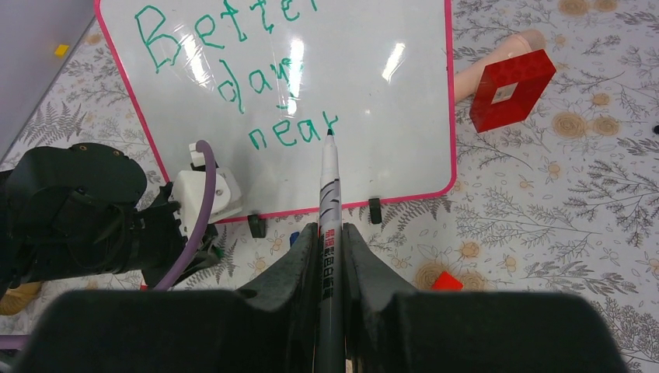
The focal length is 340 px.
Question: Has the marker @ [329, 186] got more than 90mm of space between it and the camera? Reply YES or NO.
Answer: YES

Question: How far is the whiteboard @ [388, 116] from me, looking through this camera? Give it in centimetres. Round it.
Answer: 36cm

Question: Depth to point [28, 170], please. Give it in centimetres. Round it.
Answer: 21cm

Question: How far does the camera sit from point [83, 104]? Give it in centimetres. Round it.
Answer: 59cm

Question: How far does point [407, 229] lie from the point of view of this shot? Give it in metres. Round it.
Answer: 0.41m

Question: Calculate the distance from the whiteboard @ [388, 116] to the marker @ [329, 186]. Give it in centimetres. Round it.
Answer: 23cm

